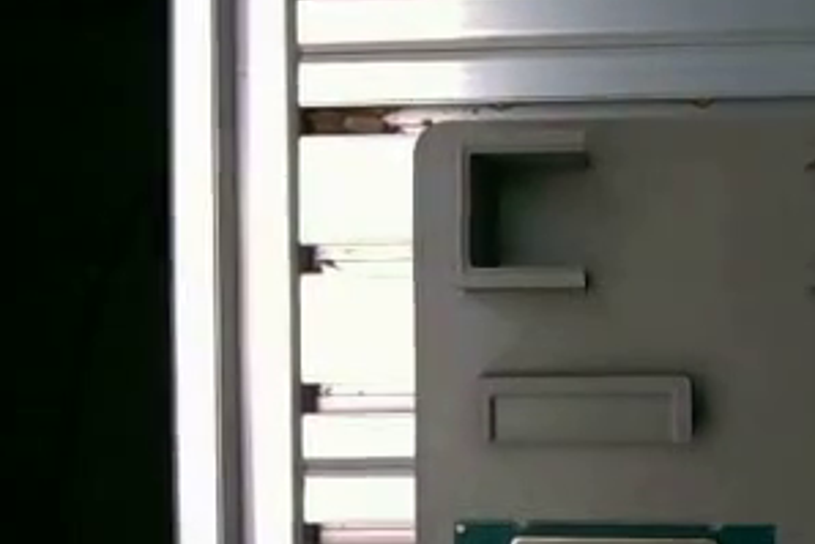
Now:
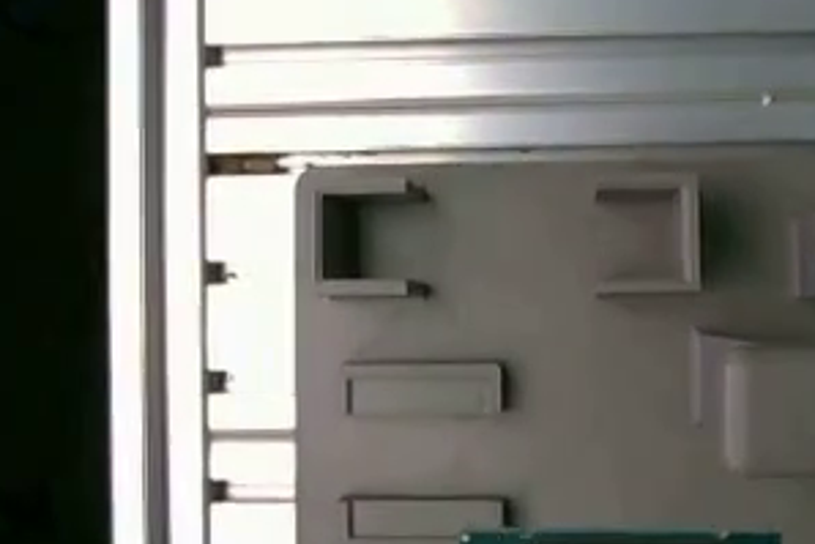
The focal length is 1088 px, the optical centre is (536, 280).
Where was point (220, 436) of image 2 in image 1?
[314, 467]
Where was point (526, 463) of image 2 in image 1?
[720, 503]
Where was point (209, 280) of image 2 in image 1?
[301, 268]
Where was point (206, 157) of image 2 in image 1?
[297, 110]
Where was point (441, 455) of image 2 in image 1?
[606, 493]
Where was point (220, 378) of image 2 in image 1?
[313, 393]
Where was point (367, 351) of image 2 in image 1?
[511, 359]
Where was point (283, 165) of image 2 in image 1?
[393, 123]
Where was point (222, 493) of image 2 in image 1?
[317, 539]
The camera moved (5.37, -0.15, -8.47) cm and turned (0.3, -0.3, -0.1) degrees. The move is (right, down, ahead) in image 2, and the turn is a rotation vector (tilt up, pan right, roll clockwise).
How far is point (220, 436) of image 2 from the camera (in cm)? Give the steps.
Match in image 1: (314, 467)
Lens distortion: small
Without the rotation = (314, 467) rotated by (-0.3, 0.3, 0.1) degrees = (319, 472)
Disparity in x = 319 − 220 = 99 px
Pixels from centre = 319 − 536 = -217 px
Depth = (focal length × move right − pixels from centre × move ahead) / disparity = (1088 × 5.37 − (-217) × (-8.47)) / 99 = (5842.56 − 1837.99) / 99 = 4004.57 / 99 = 40.5 cm
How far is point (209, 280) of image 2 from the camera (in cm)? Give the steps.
Match in image 1: (301, 268)
Lens distortion: small
Without the rotation = (301, 268) rotated by (-0.3, 0.3, 0.1) degrees = (307, 273)
Disparity in x = 307 − 209 = 98 px
Pixels from centre = 307 − 536 = -229 px
Depth = (focal length × move right − pixels from centre × move ahead) / disparity = (1088 × 5.37 − (-229) × (-8.47)) / 98 = (5842.56 − 1939.63) / 98 = 3902.93 / 98 = 39.8 cm
